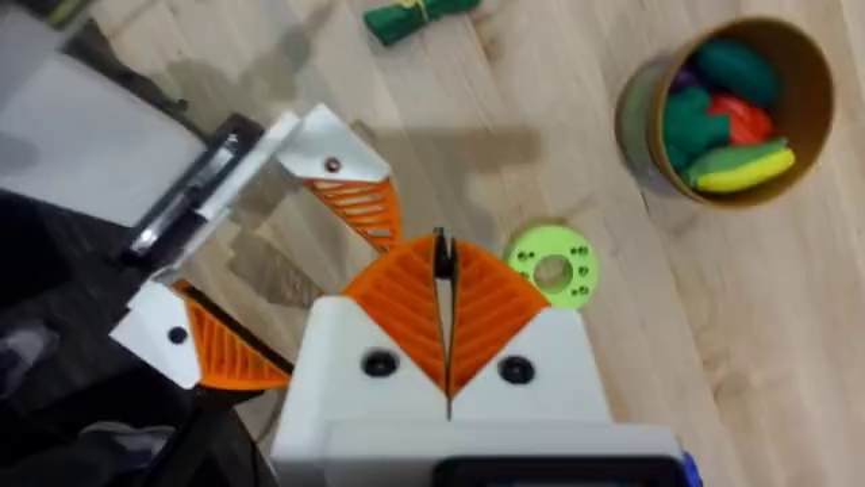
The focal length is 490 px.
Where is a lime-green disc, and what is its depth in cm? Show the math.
Position in the image: (550, 242)
Endpoints: (525, 232), (591, 291)
Apparent span = √((591 - 525)² + (291 - 232)²) = 89 px
True span ≈ 8.6 cm
Depth = focal length · true span / apparent span = 490 · 8.6 / 89 = 47.3 cm
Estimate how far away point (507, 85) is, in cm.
44.3
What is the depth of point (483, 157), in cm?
45.4
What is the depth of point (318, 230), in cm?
45.9
